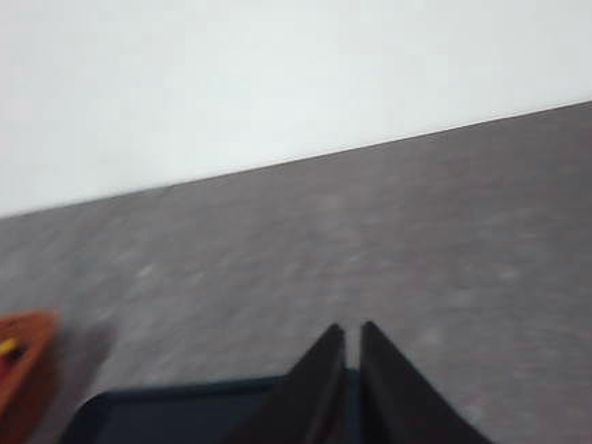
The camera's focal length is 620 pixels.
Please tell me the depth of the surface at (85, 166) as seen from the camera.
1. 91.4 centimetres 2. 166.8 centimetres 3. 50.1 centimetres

1. 91.4 centimetres

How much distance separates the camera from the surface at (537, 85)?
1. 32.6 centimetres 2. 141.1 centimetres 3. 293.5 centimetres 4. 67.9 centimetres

4. 67.9 centimetres

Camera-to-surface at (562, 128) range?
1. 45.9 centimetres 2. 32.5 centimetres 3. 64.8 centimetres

3. 64.8 centimetres

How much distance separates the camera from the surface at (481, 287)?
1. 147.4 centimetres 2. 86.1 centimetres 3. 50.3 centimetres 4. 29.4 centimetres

3. 50.3 centimetres

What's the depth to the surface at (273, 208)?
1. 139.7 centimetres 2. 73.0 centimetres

2. 73.0 centimetres

